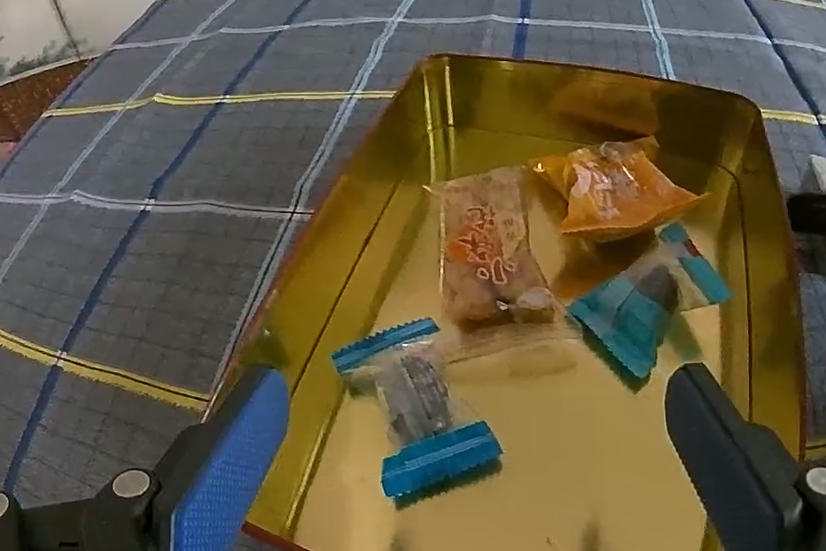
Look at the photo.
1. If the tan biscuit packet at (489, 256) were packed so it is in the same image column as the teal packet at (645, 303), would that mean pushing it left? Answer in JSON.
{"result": "no"}
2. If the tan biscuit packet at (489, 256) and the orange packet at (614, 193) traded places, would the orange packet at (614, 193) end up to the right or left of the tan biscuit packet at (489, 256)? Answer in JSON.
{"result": "left"}
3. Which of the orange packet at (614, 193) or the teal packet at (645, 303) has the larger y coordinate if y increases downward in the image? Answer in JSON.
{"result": "the teal packet"}
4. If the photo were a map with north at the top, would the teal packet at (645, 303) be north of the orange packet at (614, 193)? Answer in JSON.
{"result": "no"}
